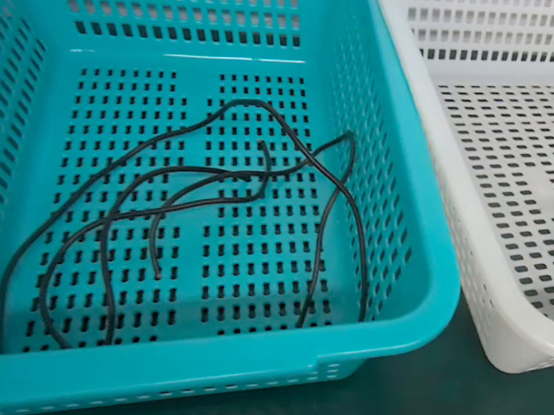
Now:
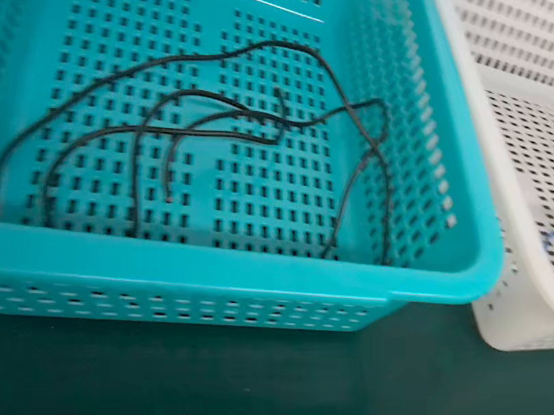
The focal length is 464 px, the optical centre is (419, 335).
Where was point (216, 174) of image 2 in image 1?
[202, 241]
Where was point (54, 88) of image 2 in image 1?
[56, 193]
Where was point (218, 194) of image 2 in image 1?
[205, 261]
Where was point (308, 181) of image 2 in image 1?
[295, 228]
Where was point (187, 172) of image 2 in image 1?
[175, 246]
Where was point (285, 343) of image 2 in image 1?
[276, 400]
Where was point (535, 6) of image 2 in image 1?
out of view
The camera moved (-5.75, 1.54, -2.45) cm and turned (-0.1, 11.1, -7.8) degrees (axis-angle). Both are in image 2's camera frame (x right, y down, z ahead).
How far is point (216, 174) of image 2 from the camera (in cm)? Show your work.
In image 1: (202, 241)
Lens distortion: small, but non-square pixels can throw off triangulation
Estimated depth ≈ 29.3 cm
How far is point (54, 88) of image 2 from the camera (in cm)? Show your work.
In image 1: (56, 193)
Lens distortion: small, but non-square pixels can throw off triangulation
Estimated depth ≈ 27.5 cm
